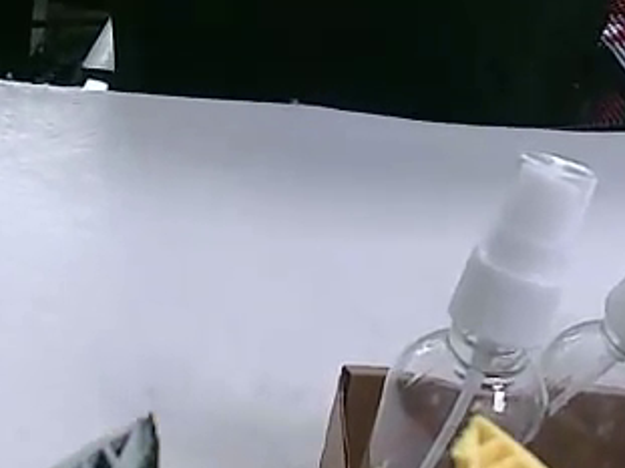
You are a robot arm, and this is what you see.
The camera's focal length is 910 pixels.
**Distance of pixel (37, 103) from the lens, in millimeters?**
Somewhere near 504mm.

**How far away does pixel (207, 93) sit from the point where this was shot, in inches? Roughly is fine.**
Close to 27in.

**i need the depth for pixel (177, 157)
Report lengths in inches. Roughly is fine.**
Depth: 19in.

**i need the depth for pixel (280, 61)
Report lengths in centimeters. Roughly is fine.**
That's 64cm.

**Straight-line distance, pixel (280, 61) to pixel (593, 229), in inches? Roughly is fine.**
10in

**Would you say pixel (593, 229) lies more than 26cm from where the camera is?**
Yes.

